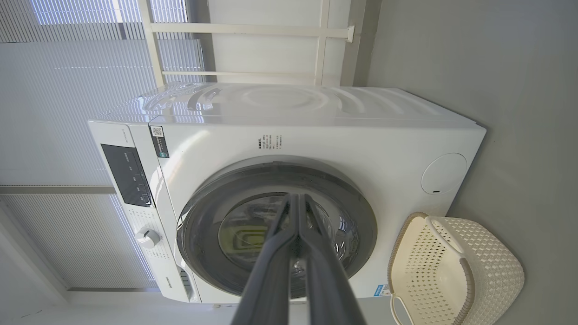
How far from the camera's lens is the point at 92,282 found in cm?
186.3

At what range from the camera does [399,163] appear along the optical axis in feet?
1.496

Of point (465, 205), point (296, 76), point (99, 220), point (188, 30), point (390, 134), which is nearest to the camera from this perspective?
point (390, 134)

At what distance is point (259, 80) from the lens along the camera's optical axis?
1109 millimetres

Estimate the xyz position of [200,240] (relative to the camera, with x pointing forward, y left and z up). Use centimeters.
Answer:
(52.2, 20.2, -18.0)

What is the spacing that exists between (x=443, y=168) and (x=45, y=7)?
1.667 meters

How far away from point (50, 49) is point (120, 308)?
1937 mm

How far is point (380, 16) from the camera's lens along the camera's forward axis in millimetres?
869

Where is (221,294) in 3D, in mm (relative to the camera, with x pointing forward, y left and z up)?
(656, 195, -383)

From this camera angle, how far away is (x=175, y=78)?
43.02 inches

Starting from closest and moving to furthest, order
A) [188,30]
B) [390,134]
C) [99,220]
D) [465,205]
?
1. [390,134]
2. [465,205]
3. [188,30]
4. [99,220]

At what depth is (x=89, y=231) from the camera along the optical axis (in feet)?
5.223

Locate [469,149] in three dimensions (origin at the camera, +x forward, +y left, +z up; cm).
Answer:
(44.8, -36.3, 2.7)

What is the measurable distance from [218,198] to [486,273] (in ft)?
1.583

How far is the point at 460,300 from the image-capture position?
52.0 cm

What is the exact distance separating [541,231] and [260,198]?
488mm

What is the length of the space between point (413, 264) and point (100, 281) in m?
2.411

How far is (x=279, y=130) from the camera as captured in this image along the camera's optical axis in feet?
1.359

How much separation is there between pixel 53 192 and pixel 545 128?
2.218m

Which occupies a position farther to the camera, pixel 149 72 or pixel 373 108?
pixel 149 72

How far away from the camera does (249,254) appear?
0.592 m

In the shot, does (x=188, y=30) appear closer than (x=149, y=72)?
Yes

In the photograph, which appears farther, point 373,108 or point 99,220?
point 99,220
